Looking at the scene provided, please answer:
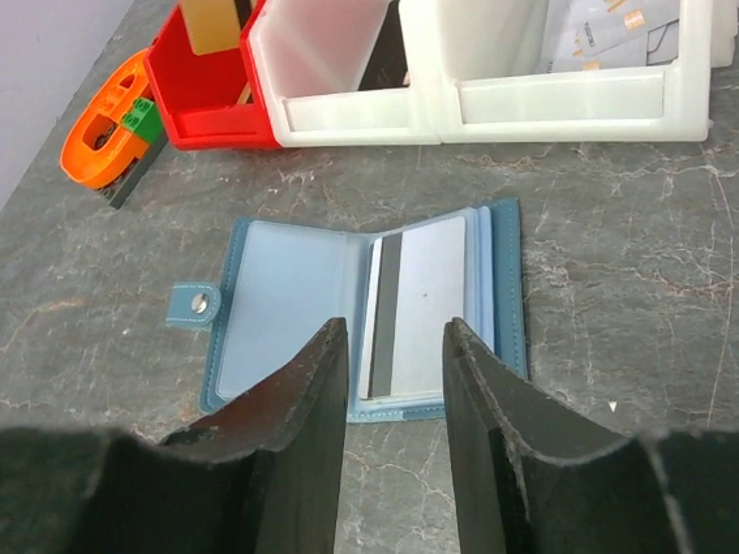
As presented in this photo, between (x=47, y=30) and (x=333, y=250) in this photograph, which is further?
(x=47, y=30)

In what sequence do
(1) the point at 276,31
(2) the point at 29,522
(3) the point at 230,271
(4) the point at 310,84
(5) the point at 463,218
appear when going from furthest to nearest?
(4) the point at 310,84
(1) the point at 276,31
(3) the point at 230,271
(5) the point at 463,218
(2) the point at 29,522

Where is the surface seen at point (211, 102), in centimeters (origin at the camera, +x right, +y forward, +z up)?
(-12.1, 43.9, 13.5)

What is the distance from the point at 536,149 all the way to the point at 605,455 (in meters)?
0.258

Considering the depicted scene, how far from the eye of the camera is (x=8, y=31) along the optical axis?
0.706 m

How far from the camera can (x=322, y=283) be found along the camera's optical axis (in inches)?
11.40

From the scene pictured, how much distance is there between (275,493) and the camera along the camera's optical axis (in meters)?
0.063

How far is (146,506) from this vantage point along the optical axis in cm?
4.0

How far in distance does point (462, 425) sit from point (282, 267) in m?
0.199

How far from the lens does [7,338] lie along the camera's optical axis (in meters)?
0.520

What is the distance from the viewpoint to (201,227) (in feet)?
1.371

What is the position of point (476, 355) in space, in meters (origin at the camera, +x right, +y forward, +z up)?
(0.022, 0.112, -0.016)

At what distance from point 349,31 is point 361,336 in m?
0.215

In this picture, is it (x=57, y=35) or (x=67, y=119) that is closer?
(x=67, y=119)

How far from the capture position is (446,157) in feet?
1.019

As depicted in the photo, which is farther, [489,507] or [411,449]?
[411,449]

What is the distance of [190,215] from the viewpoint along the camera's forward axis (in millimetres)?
432

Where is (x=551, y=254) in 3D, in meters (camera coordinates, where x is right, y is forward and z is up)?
(0.082, 0.249, 0.010)

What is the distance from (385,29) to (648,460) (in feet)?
1.303

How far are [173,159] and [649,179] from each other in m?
0.386

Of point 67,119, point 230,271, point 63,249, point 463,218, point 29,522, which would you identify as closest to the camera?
point 29,522

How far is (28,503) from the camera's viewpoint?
3.3cm

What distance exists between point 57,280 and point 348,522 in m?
0.387
